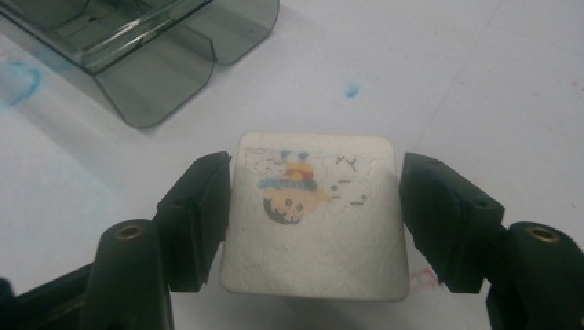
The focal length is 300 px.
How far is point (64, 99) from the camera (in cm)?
16.7
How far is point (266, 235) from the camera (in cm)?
8.6
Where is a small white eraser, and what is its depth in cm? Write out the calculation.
Pixel: (314, 246)
Edge pixels: (230, 212), (401, 219)
Size in the image = sqrt((401 - 230)^2 + (219 - 212)^2) = 171 px
Real size: about 5.0 cm
Distance from the camera = focal length * real size / size in the image = 300 * 5.0 / 171 = 8.8 cm
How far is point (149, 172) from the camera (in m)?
0.144
